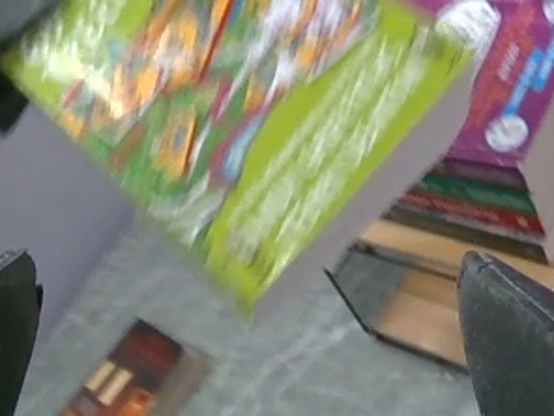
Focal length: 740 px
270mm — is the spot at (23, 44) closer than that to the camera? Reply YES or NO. NO
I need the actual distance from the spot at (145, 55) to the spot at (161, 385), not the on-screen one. approx 488mm
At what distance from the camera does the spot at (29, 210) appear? About 920mm from the camera.
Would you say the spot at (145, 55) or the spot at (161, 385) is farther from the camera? It would be the spot at (161, 385).
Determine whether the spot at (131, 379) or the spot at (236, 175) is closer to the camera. The spot at (236, 175), I think.
